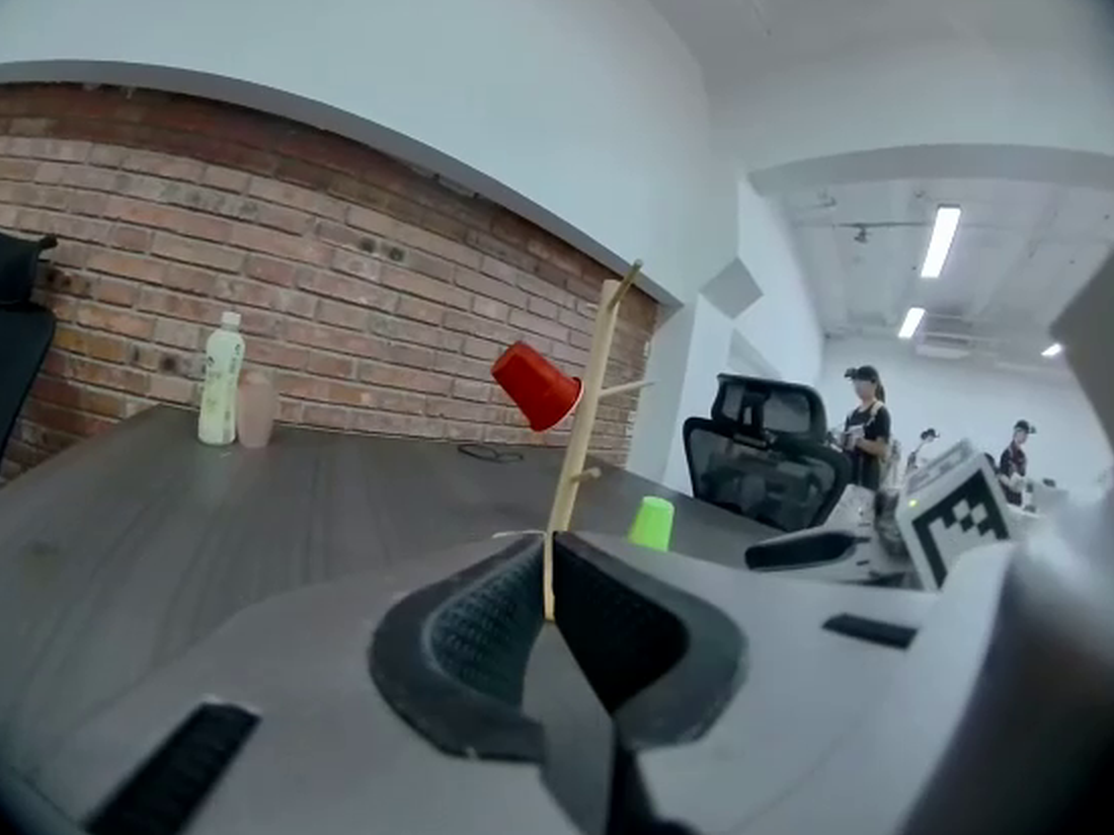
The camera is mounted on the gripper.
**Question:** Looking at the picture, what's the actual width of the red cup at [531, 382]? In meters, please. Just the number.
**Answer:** 0.051

